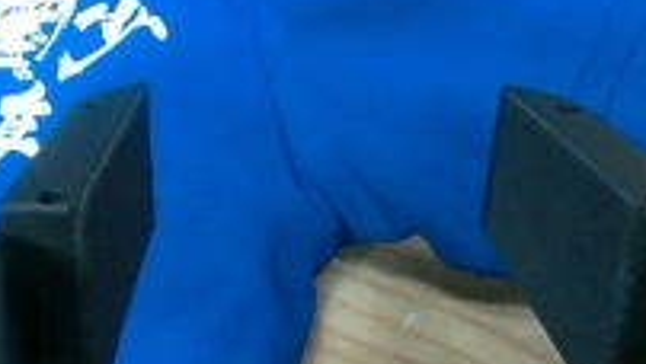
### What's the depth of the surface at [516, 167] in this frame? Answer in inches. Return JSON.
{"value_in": 3.8}

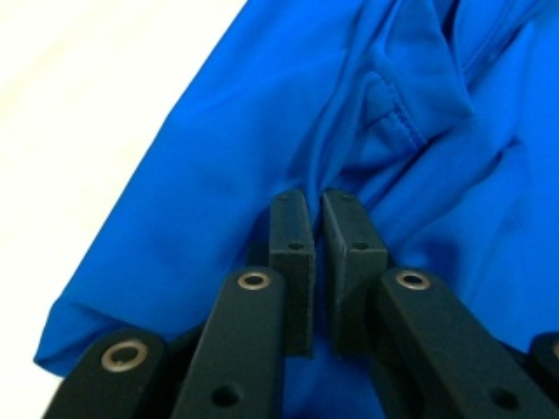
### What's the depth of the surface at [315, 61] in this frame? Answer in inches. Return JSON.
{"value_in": 4.9}

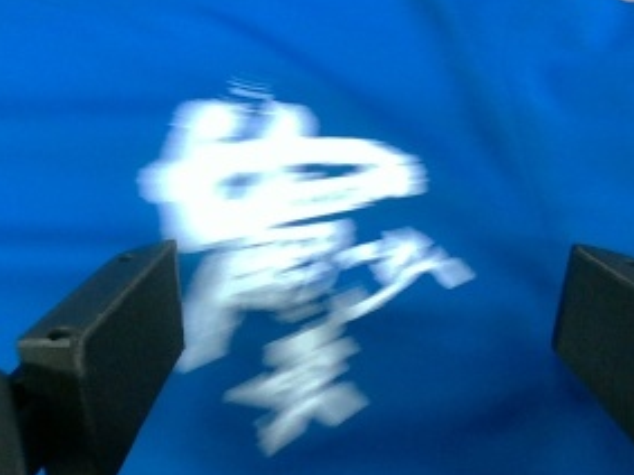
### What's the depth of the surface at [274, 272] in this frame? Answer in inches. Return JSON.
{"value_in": 5.0}

